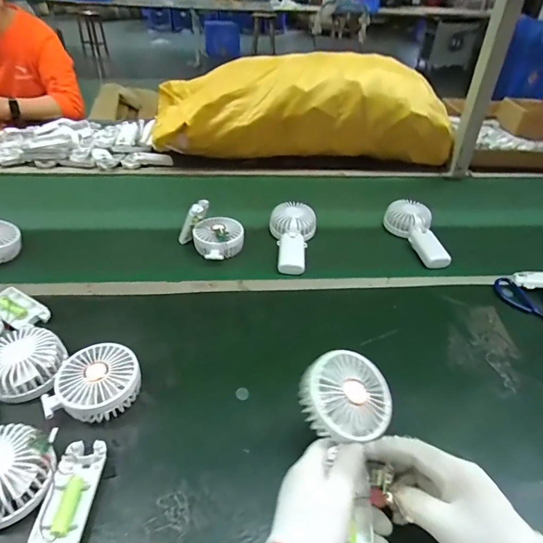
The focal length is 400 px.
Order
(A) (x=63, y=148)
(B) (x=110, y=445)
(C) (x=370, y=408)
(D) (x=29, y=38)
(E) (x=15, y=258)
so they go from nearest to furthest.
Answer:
(C) (x=370, y=408) → (B) (x=110, y=445) → (E) (x=15, y=258) → (A) (x=63, y=148) → (D) (x=29, y=38)

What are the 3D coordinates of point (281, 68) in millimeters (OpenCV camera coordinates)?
(23, -481, 940)

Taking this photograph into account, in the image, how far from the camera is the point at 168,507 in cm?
38.6

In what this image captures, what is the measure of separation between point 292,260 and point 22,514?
0.471m

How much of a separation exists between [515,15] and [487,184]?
0.378 meters

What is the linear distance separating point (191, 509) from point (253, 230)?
1.668 ft

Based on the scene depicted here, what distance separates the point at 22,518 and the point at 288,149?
84.5 cm

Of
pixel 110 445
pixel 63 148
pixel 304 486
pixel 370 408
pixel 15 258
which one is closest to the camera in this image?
pixel 304 486

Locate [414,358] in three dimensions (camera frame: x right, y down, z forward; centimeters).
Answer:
(19.1, 11.5, 52.8)

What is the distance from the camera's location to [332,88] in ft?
2.903

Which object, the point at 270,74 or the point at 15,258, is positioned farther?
the point at 270,74

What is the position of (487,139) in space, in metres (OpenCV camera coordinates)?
(0.556, -0.340, 1.018)

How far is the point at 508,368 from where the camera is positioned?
0.522m

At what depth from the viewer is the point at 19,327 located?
21.06 inches

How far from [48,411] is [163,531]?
0.590 ft

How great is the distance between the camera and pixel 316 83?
882 millimetres

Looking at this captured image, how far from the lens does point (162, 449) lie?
0.428 metres

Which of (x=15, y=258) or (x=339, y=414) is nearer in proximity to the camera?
(x=339, y=414)

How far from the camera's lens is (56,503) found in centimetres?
37.6

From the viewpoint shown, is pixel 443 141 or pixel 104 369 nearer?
pixel 104 369

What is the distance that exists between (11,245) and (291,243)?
0.473 m

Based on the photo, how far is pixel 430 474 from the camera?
1.124ft

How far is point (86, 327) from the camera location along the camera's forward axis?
546 millimetres
